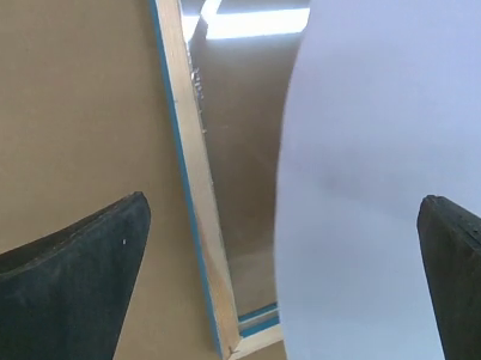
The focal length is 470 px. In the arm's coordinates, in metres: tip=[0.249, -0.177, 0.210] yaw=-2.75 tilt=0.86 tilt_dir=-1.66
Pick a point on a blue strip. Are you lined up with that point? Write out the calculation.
Blue strip: at (195, 232)
Where the gripper would land if lowered straight down: (159, 143)
Error right in the picture ≈ 0.022 m
Error up in the picture ≈ -0.067 m
Picture right, in the arm's axes = (cos(yaw), sin(yaw)) = (cos(-2.75), sin(-2.75)) = (-0.924, -0.382)
Picture up, in the arm's axes = (-sin(yaw), cos(yaw)) = (0.382, -0.924)
Move = error right · picture right + error up · picture up = 0.022 · (-0.924, -0.382) + (-0.067) · (0.382, -0.924) = (-0.046, 0.054) m
New position = tip + move = (0.249, -0.177) + (-0.046, 0.054) = (0.203, -0.123) m
Length of the move = √((-0.046)² + 0.054²) = 0.071 m
Lined up (within 0.02 m)? 0.071 ≥ 0.02, so no
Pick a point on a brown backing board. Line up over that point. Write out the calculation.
Brown backing board: at (46, 120)
Where the gripper would land if lowered straight down: (159, 143)
Error right in the picture ≈ -0.068 m
Error up in the picture ≈ 0.018 m
Picture right, in the arm's axes = (cos(yaw), sin(yaw)) = (cos(-2.75), sin(-2.75)) = (-0.924, -0.382)
Picture up, in the arm's axes = (-sin(yaw), cos(yaw)) = (0.382, -0.924)
Move = error right · picture right + error up · picture up = -0.068 · (-0.924, -0.382) + 0.018 · (0.382, -0.924) = (0.070, 0.009) m
New position = tip + move = (0.249, -0.177) + (0.070, 0.009) = (0.319, -0.168) m
Length of the move = √(0.070² + 0.009²) = 0.071 m
Lined up before the move (within 0.02 m)? 0.071 ≥ 0.02, so no
